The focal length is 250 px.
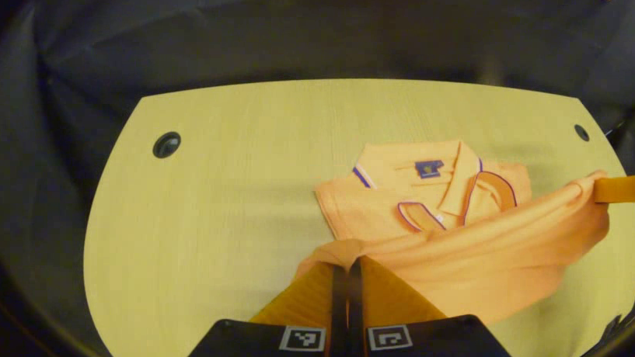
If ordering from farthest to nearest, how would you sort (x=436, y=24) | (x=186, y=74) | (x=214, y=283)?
1. (x=186, y=74)
2. (x=436, y=24)
3. (x=214, y=283)

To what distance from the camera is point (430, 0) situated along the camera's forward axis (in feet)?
0.924

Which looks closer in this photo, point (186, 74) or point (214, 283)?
point (214, 283)

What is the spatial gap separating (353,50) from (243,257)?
42.9cm

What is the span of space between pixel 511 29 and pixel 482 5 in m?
0.094

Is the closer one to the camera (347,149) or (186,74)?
(347,149)

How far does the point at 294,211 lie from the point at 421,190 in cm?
17.1

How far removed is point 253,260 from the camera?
0.283m

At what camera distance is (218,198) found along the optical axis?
13.11 inches

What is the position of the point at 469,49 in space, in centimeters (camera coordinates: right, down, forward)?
(29.6, -28.5, 35.8)

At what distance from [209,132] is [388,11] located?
394 mm

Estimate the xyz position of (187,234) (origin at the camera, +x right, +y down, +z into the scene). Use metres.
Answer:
(-0.180, 0.092, 0.304)

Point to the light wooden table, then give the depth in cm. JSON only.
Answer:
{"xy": [221, 178], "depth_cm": 35.0}

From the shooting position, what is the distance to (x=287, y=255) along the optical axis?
28.4cm

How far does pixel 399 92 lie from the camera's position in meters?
0.429

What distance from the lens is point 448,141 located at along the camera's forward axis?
13.81 inches

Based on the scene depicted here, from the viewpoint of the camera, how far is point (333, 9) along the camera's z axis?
333mm

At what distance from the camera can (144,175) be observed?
0.353m

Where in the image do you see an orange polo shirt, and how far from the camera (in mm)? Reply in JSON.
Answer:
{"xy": [439, 202], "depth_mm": 297}
